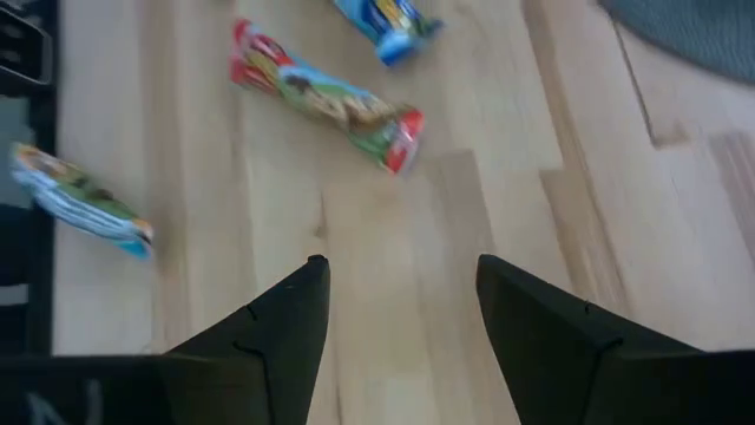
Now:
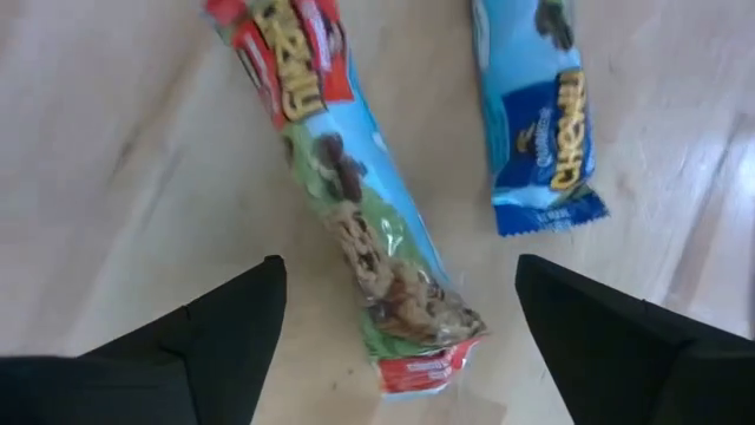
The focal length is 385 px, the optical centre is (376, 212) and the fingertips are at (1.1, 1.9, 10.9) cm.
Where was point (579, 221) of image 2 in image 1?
[427, 34]
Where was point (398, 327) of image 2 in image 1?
[366, 128]
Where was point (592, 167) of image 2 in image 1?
[411, 9]
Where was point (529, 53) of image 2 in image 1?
out of view
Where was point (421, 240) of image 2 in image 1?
[350, 88]
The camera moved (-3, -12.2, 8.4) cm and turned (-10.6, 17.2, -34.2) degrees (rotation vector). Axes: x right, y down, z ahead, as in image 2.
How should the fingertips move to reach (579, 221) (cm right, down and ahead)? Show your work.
Same point in image 1: (427, 34)
Lens distortion: small
Corrected for the turn = (427, 34) rotated by (10.6, -17.2, 34.2) degrees = (436, -17)
Disparity in y = -17 - 221 = -238 px
Pixels from centre = -17 - 212 = -229 px
Depth = (focal length * move down - pixels from centre * move ahead) / disparity = (385 * (-12.2) - (-229) * 8.4) / (-238) = (-4697 - (-1923.6)) / (-238) = -2773.4 / (-238) = 11.7 cm
Right of the camera = (x - centre x) * depth / focal length = (579 - 376) * 11.7 / 385 = 6.2 cm
Down from the camera = (y - centre y) * depth / focal length = (221 - 212) * 11.7 / 385 = 0.3 cm
From the fingertips = (right, down, depth) - fingertips = (6.2, 0.3, 11.7) - (1.1, 1.9, 10.9) = (5.1, -1.6, 0.8) cm
Between the fingers? no
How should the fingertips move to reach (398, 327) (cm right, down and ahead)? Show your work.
Same point in image 1: (366, 128)
Lens distortion: small
Corrected for the turn = (366, 128) rotated by (10.6, -17.2, 34.2) degrees = (326, 23)
Disparity in y = 23 - 327 = -304 px
Pixels from centre = 23 - 212 = -189 px
Depth = (focal length * move down - pixels from centre * move ahead) / disparity = (385 * (-12.2) - (-189) * 8.4) / (-304) = (-4697 - (-1587.6)) / (-304) = -3109.4 / (-304) = 10.2 cm
Right of the camera = (x - centre x) * depth / focal length = (398 - 376) * 10.2 / 385 = 0.6 cm
Down from the camera = (y - centre y) * depth / focal length = (327 - 212) * 10.2 / 385 = 3.0 cm
From the fingertips = (right, down, depth) - fingertips = (0.6, 3.0, 10.2) - (1.1, 1.9, 10.9) = (-0.5, 1.1, -0.7) cm
Between the fingers? yes
